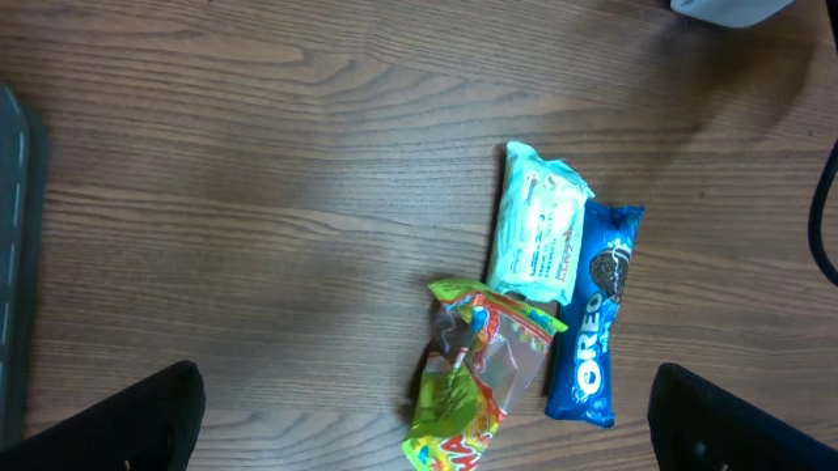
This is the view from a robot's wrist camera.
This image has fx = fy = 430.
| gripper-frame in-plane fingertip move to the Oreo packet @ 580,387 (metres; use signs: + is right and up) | (0.13, -0.20) |
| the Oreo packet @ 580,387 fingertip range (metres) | 0.30 |
